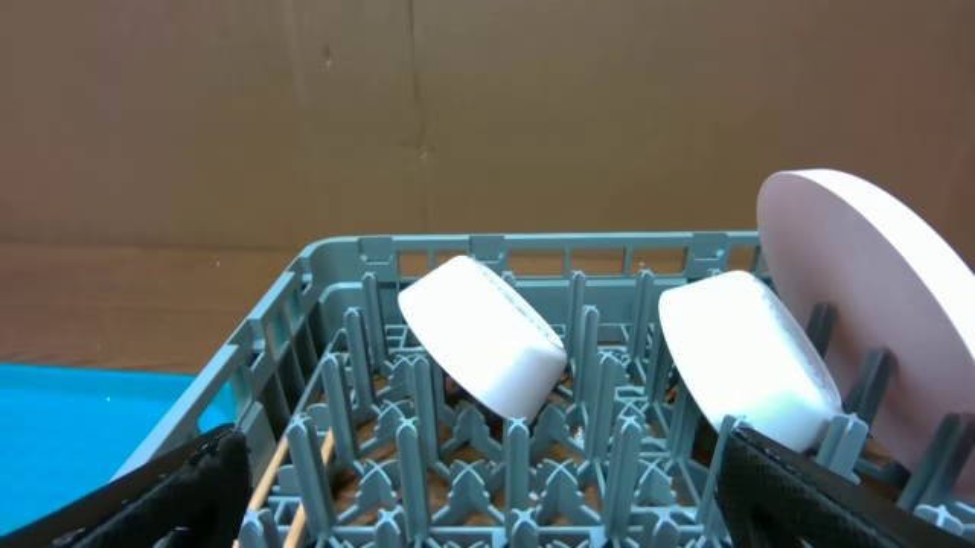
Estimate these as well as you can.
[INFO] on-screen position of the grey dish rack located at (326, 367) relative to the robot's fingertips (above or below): above
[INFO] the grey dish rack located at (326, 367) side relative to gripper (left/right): left
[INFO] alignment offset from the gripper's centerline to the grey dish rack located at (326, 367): left: 0.089 meters / down: 0.093 meters
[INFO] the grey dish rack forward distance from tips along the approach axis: 0.158 meters
